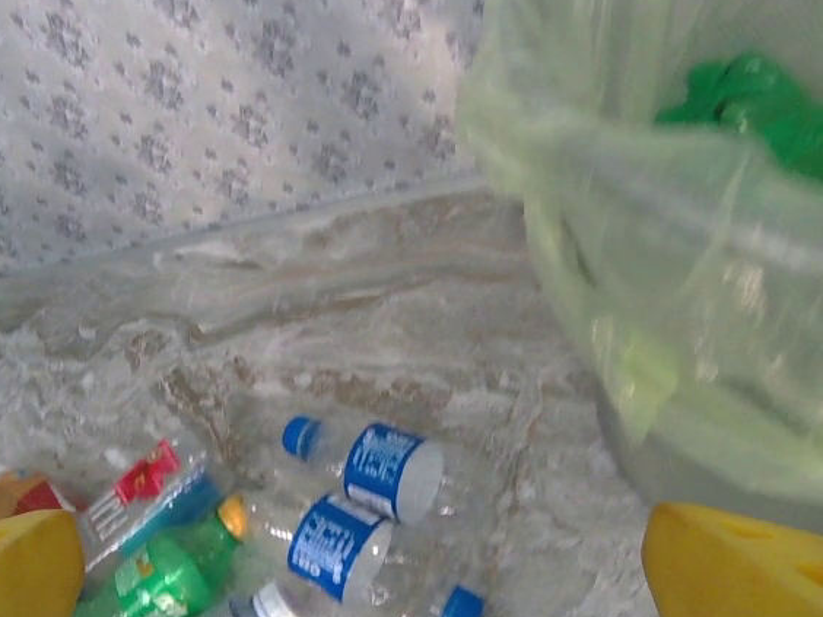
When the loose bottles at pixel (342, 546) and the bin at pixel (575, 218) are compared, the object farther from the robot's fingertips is the loose bottles.
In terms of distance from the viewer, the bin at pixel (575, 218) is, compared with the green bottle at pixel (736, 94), closer.
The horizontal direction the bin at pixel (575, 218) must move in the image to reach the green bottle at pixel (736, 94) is right.
